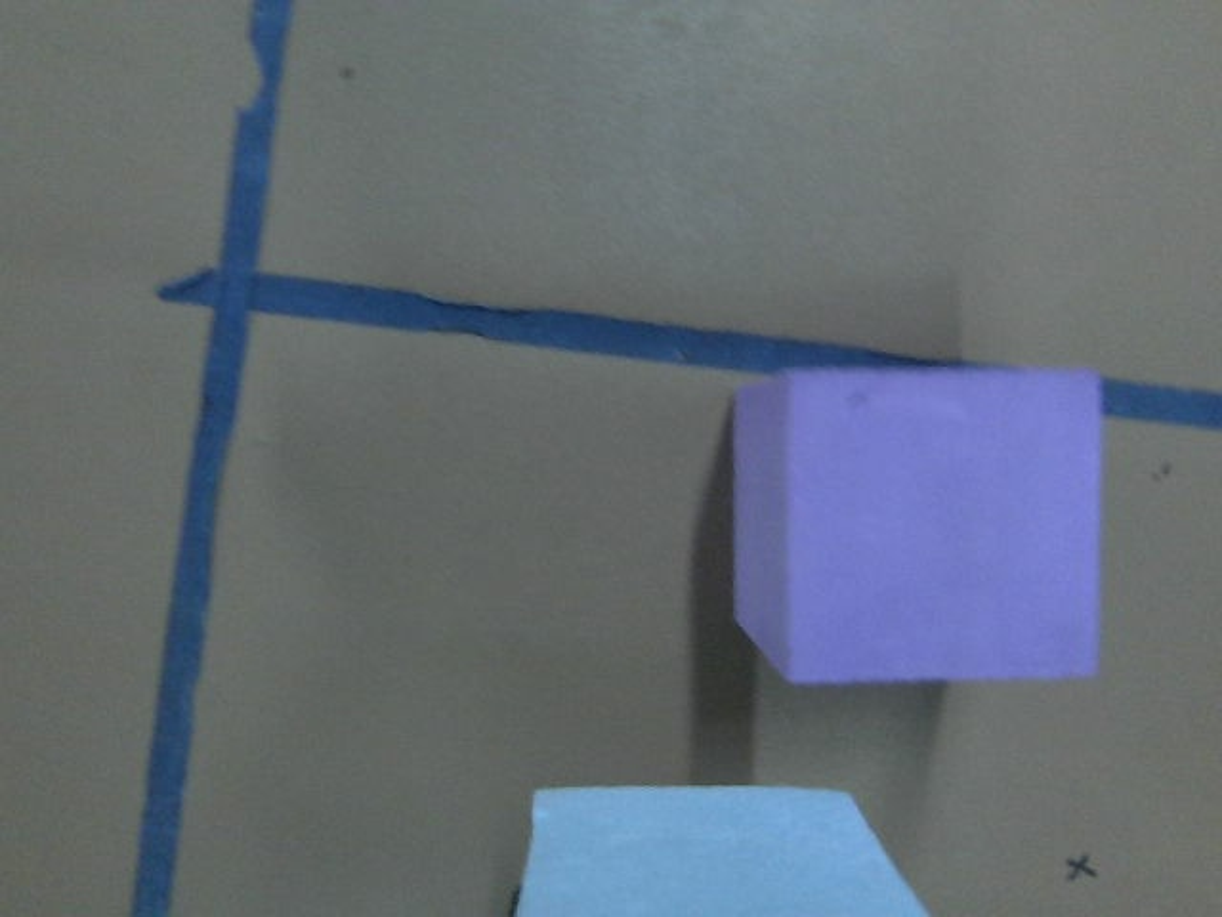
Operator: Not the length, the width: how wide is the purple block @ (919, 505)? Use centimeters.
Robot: It's about 7.7 centimeters across.
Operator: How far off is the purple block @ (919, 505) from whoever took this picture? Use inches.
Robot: I'd say 6.6 inches.
